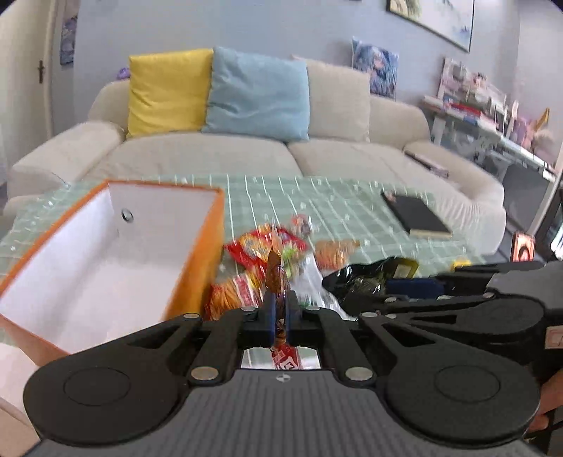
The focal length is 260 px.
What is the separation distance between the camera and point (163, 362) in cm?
6.0

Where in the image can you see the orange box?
(208, 239)

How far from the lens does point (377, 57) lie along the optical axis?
119.2 centimetres

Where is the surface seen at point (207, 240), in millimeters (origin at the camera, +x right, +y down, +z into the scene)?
(-89, 6, 301)

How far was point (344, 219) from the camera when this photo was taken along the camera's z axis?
1.897 ft

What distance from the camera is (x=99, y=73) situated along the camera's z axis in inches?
39.39

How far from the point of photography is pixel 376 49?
1.17 m

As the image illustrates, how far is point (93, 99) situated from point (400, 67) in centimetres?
188.3

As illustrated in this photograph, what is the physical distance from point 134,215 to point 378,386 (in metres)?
0.45

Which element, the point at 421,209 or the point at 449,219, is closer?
the point at 421,209

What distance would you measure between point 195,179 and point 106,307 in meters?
0.44

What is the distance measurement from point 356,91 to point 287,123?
17.76 inches

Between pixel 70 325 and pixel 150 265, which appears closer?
pixel 70 325

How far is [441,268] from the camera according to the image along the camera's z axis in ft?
1.54

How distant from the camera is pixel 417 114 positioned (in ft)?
4.45

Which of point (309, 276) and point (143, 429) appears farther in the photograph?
point (309, 276)

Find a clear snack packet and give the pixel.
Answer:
(274, 271)

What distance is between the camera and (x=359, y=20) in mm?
1115

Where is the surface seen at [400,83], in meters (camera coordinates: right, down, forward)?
(0.753, -0.973, 1.356)
